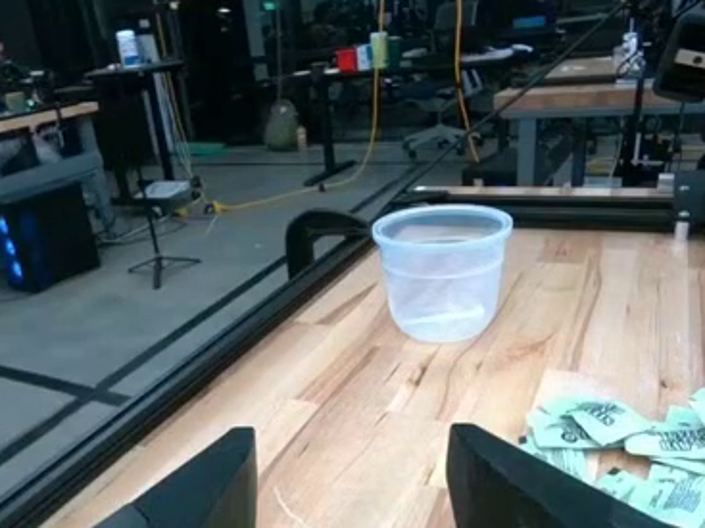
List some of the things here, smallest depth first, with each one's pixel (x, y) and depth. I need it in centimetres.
- green white packet: [548, 431], 36.4 cm
- green white packet: [606, 421], 36.5 cm
- clear plastic container: [442, 265], 44.4 cm
- wooden workbench: [602, 96], 150.3 cm
- black office chair: [438, 96], 358.0 cm
- white bottle: [125, 41], 367.9 cm

